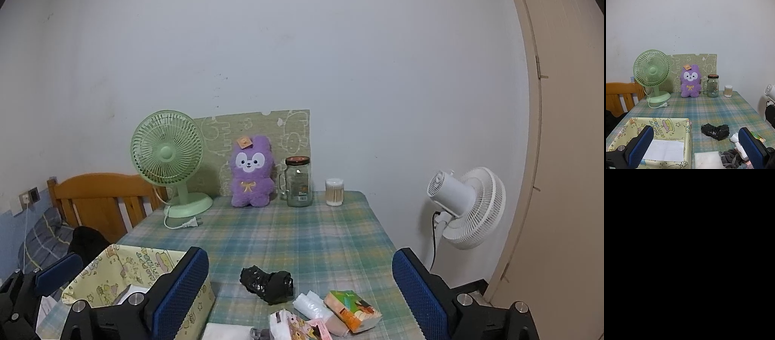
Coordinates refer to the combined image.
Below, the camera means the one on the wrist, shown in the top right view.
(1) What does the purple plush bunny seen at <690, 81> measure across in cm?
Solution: 13.0
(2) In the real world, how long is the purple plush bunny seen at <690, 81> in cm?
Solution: 21.2
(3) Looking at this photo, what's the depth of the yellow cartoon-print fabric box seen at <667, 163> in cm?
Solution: 15.7
